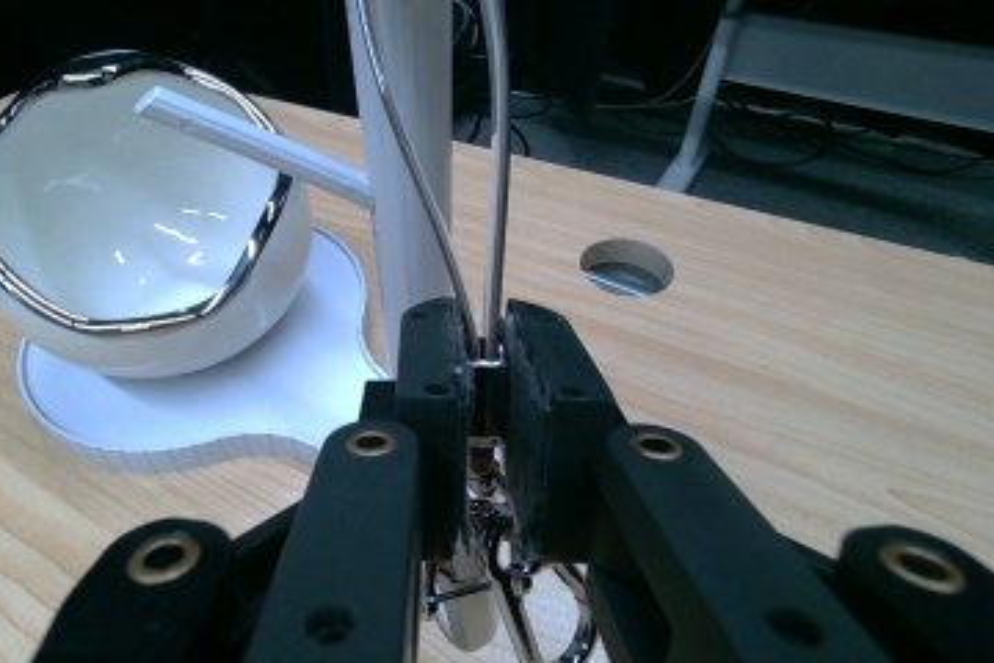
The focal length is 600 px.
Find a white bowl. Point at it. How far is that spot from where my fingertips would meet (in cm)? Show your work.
Where the fingertips would meet: pixel (477, 366), depth ≈ 11.2 cm
White bowl: pixel (136, 233), depth ≈ 28.8 cm
Ahead = object depth − fingertip depth = 28.8 − 11.2 = 17.6 cm
Right of the fingertips ≈ -15.0 cm
Down from the fingertips ≈ -5.3 cm
Straight-line distance = √(ahead² + right² + down²) = √(17.6² + (-15.0)² + (-5.3)²) = 23.7 cm
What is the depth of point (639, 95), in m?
1.839
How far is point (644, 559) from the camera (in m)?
0.063
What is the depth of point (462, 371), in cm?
8.9
